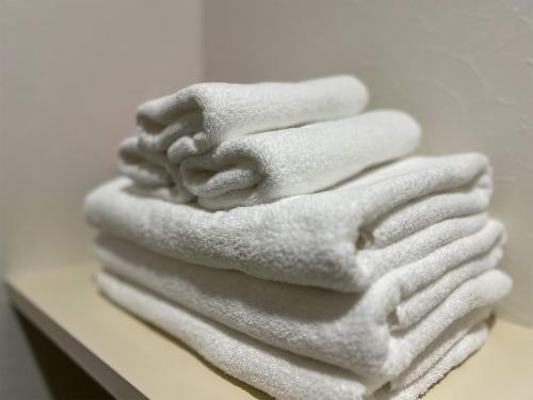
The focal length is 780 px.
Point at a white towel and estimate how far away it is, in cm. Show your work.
Location: (327, 313)
Opposite edges: (100, 261), (500, 297)
Apparent size = sqrt((500 - 100)**2 + (297 - 261)**2) = 402 px
Physical size ~ 36.0 cm
Depth = focal length * physical size / apparent size = 780 * 36.0 / 402 = 69.9 cm
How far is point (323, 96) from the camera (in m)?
0.836
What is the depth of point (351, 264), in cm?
63.4
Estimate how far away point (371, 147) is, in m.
0.808
